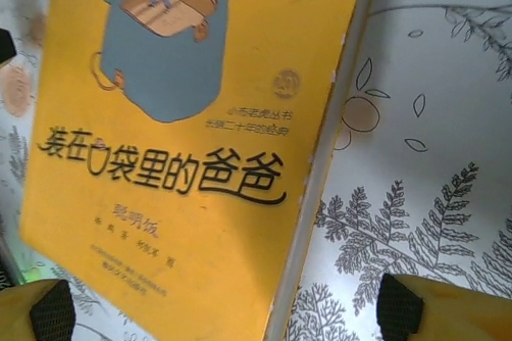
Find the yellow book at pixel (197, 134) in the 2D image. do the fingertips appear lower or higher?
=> lower
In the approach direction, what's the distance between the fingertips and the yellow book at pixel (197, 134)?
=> 0.06 metres
